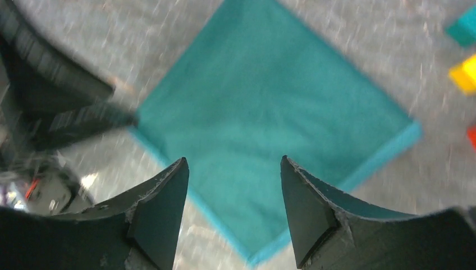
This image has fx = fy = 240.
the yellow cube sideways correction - 190 millimetres right
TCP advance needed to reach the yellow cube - 87 millimetres
